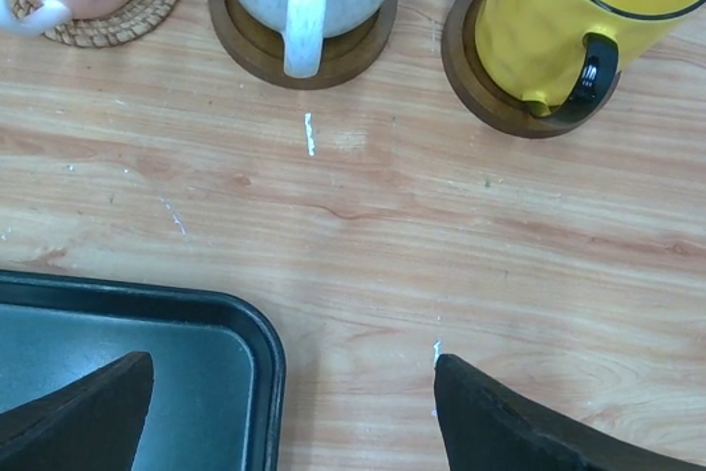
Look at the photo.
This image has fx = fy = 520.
Q1. I need the approach-axis distance from the fingertips to the dark brown coaster @ (256, 48). Use millimetres. Answer in a sentence.
A1. Only counting the approach direction, the dark brown coaster @ (256, 48) is forward of the fingertip plane by 212mm.

Q2. Right or left: which way to slide the gripper toward the dark brown coaster @ (256, 48)? Answer in a sentence.
A2. In the photo, the dark brown coaster @ (256, 48) is found to the left of the gripper.

Q3. Relative to the TCP, is the dark handle off to the right? Yes or no?
A3. Yes

Q4. How much further along its pointing direction must the tool tip go to reach the level of the tan woven coaster @ (145, 12)? Use millimetres. Answer in a sentence.
A4. The axial distance from the jaws to the tan woven coaster @ (145, 12) is 230mm.

Q5. aim check on the tan woven coaster @ (145, 12), tolerance 50mm
Yes or no?
A5. No

Q6. Estimate the camera's range to the dark handle. Use millimetres. Answer in a sentence.
A6. The image puts the dark handle at a depth of 222mm.

